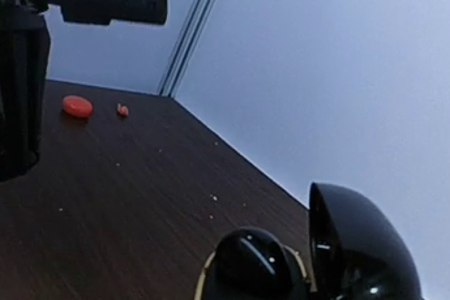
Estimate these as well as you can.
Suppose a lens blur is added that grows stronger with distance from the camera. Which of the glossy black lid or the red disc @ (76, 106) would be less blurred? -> The glossy black lid.
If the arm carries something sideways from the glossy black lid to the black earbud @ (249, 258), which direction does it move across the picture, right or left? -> Left.
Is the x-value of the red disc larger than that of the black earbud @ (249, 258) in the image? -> No.
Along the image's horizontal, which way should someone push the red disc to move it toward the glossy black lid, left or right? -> Right.
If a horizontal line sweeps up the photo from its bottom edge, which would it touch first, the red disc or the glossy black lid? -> The glossy black lid.
